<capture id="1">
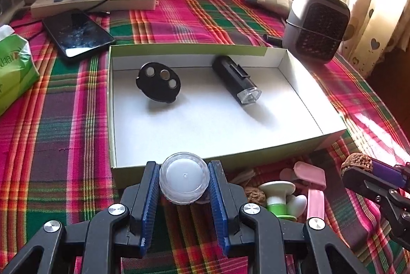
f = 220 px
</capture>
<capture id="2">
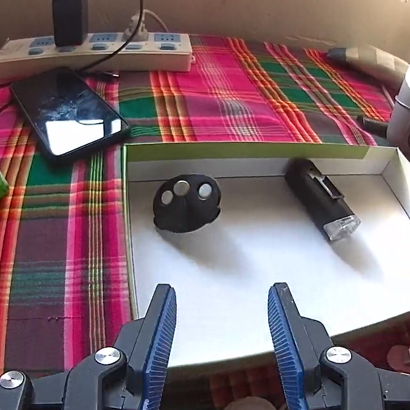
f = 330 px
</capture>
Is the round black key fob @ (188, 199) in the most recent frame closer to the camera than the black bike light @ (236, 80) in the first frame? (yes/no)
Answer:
yes
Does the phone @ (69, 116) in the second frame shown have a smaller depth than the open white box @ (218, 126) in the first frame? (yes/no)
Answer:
no
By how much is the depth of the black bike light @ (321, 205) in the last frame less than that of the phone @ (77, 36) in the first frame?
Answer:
1.8 in
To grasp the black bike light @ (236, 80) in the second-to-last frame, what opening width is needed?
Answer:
around 1.1 in
